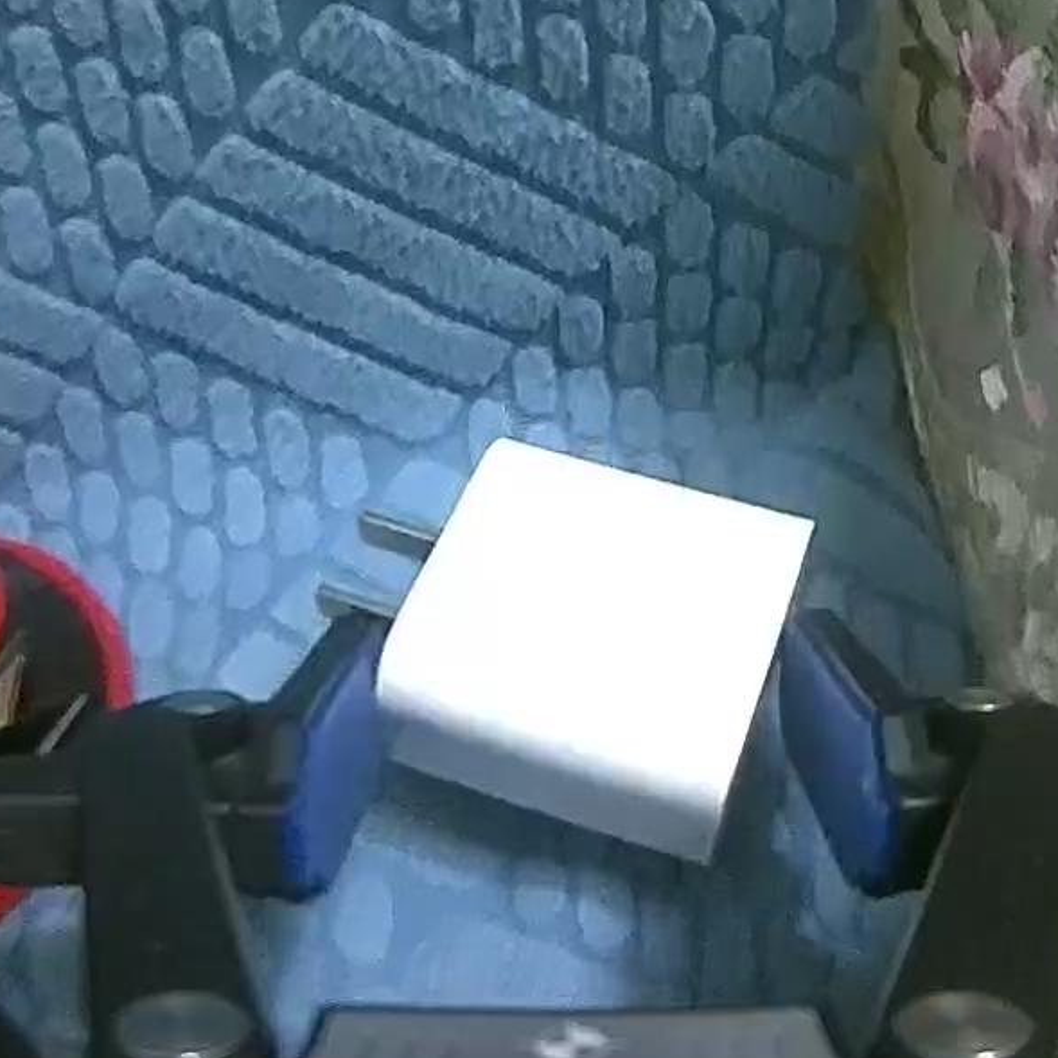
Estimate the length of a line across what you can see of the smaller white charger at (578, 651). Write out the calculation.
Real size ≈ 3.9 cm
Edge pixels: (529, 806), (635, 474)
Size in the image = √((635 − 529)² + (806 − 474)²) = 349 px
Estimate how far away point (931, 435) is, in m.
0.192
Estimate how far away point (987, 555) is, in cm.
17.4
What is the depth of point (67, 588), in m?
0.191
